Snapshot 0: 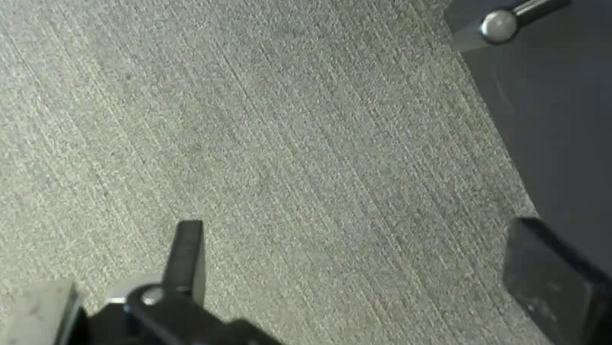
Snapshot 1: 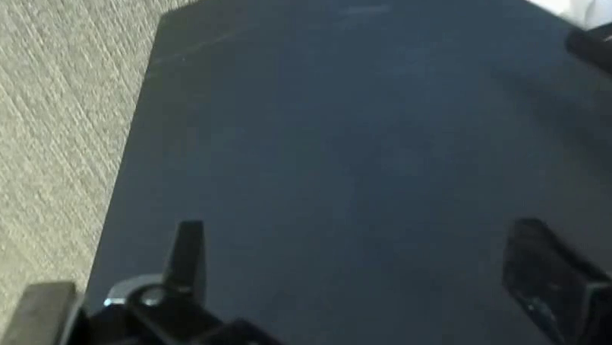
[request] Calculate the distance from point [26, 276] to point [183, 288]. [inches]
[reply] Best guess: 41.2 inches.
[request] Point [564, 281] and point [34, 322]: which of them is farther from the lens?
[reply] Point [564, 281] lies farther out.
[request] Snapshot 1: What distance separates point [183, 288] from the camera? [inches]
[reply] Roughly 4.8 inches.
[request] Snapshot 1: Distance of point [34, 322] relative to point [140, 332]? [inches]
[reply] It's about 0.8 inches.
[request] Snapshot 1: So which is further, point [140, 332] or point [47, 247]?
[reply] Point [47, 247] is farther.
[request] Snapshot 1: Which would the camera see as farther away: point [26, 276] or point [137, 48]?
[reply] Looks like point [26, 276].
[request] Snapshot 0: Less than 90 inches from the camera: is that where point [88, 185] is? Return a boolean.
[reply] true
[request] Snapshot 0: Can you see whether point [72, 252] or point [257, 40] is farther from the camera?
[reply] Point [72, 252] is deeper.
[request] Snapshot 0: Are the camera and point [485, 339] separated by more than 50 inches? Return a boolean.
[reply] false
